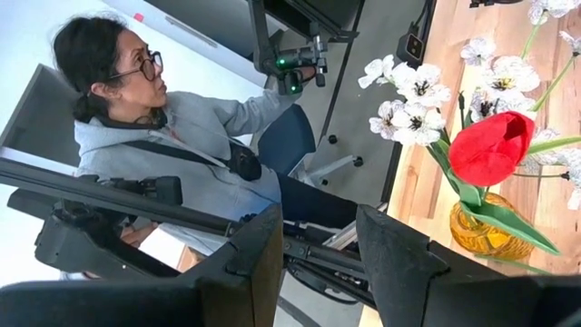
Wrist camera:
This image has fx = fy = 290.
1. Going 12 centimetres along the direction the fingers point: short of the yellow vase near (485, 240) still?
yes
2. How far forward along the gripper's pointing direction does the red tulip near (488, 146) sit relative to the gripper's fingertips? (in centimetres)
about 2.8 centimetres
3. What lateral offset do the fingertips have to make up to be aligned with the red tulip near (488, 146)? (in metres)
right by 0.074 metres
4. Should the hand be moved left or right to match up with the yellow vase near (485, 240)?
right
